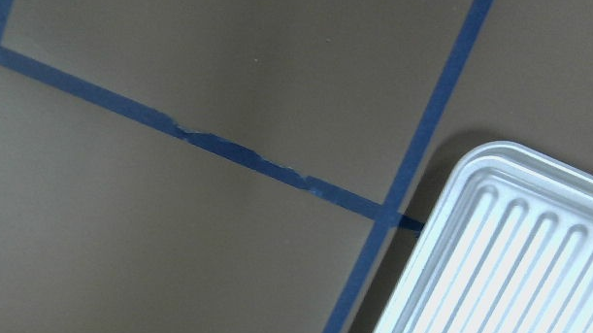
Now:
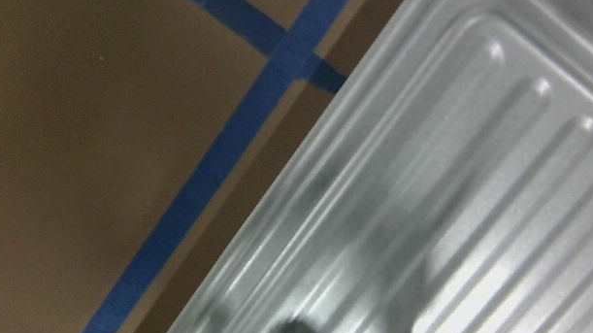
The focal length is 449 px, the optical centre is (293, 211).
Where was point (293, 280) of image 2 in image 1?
[410, 331]
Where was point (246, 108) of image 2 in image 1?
[366, 248]
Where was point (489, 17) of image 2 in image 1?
[487, 175]
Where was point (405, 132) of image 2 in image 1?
[455, 241]
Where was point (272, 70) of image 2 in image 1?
[377, 226]
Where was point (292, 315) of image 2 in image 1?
out of view
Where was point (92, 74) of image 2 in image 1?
[281, 249]
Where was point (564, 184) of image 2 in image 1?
[546, 248]
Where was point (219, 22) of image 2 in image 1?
[345, 208]
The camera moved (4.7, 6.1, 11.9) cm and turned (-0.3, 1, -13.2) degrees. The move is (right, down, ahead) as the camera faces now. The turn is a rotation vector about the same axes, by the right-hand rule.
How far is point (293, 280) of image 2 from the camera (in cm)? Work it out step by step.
In image 1: (410, 331)
Lens distortion: small
Corrected for the turn = (410, 331) rotated by (0.3, -1, 13.2) degrees = (372, 351)
Disparity in x = 372 − 293 = 79 px
Pixels from centre = 372 − 293 = 79 px
Depth = (focal length × move right − pixels from centre × move ahead) ÷ disparity = (449 × 4.7 − 79 × 11.9) ÷ 79 = (2110.3 − 940.1) ÷ 79 = 1170.2 ÷ 79 = 14.8 cm
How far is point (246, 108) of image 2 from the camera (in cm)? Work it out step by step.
In image 1: (366, 248)
Lens distortion: small
Corrected for the turn = (366, 248) rotated by (0.3, -1, 13.2) degrees = (348, 260)
Disparity in y = 260 − 108 = 152 px
Pixels from centre = 260 − 211 = 49 px
Depth = (focal length × move down − pixels from centre × move ahead) ÷ disparity = (449 × 6.1 − 49 × 11.9) ÷ 152 = (2738.9 − 583.1) ÷ 152 = 2155.8 ÷ 152 = 14.2 cm
